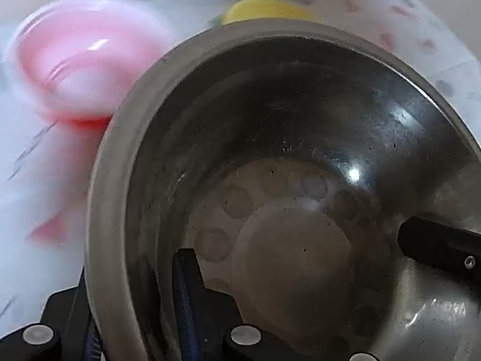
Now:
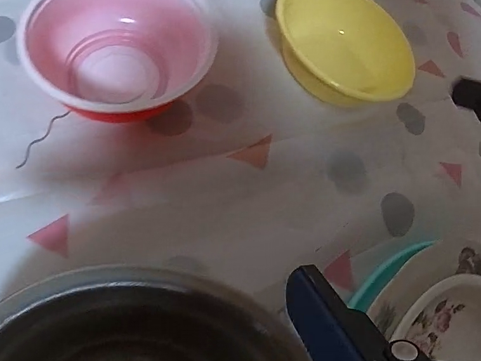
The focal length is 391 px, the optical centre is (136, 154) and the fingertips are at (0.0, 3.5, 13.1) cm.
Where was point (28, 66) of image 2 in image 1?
[15, 84]
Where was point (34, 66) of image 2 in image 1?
[26, 83]
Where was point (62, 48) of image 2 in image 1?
[43, 69]
